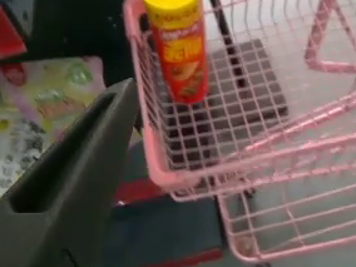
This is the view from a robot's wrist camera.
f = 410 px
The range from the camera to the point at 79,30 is 800 mm.
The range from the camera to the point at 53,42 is 825 mm.
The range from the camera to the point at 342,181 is 1052 mm.
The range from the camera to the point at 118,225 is 1127 mm.
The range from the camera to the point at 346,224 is 1000 mm.
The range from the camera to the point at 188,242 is 1059 mm.
